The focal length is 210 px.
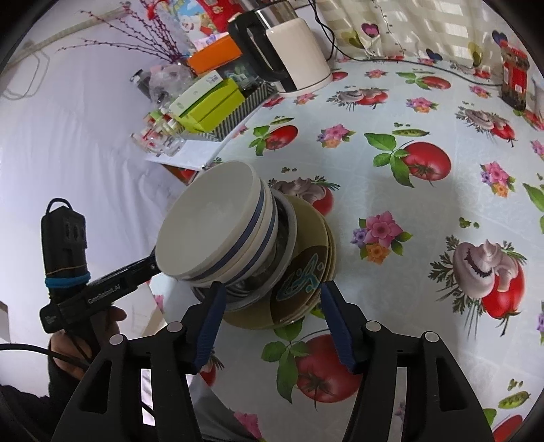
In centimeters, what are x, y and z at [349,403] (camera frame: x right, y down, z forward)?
(6.7, 15.0, 12.7)

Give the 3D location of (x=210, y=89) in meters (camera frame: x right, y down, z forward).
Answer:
(-0.149, -0.351, 0.415)

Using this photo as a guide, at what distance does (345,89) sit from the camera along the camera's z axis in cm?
33.7

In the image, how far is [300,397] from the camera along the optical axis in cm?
14.9

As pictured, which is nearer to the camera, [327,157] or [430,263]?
[430,263]

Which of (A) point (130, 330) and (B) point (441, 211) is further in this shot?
(A) point (130, 330)

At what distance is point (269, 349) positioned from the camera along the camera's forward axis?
189mm

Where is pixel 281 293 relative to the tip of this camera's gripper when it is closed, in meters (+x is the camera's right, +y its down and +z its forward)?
(0.007, 0.020, 0.053)

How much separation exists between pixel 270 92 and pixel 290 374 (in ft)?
2.014

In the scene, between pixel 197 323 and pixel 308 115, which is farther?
pixel 308 115

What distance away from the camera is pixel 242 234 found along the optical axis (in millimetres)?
130

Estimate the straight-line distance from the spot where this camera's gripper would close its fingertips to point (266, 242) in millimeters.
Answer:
35

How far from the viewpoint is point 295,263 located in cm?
19.3

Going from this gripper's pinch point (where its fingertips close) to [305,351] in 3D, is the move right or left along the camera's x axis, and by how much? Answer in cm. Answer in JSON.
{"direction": "right", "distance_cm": 3.1}

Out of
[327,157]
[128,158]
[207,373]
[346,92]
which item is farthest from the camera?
[128,158]

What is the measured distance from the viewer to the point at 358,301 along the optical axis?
17.1cm

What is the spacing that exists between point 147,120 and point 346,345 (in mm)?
1130

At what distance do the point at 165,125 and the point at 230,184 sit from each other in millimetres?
652

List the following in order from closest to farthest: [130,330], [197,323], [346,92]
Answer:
[197,323] → [346,92] → [130,330]

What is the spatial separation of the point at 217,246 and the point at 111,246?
117.0 centimetres

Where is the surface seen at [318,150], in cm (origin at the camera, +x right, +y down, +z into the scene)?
(6.9, -11.8, 28.6)

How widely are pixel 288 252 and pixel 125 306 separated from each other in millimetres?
1410

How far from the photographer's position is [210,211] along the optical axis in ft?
0.559

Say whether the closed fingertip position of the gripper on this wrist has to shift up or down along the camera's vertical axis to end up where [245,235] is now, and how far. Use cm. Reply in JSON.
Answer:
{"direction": "up", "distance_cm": 3.4}

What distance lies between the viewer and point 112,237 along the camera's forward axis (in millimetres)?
910

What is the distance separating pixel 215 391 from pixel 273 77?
52.5 cm

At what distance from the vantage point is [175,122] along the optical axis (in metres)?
0.666
